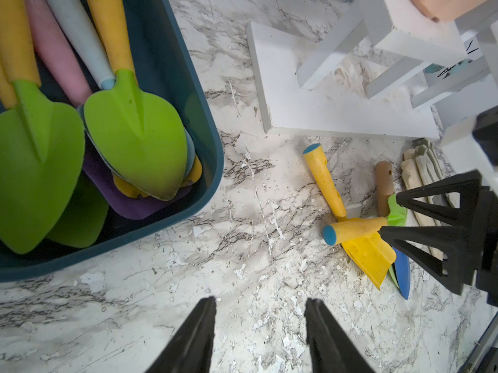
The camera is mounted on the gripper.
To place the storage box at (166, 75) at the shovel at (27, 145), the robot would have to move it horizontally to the left in the image.
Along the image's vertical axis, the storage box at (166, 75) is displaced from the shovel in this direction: up.
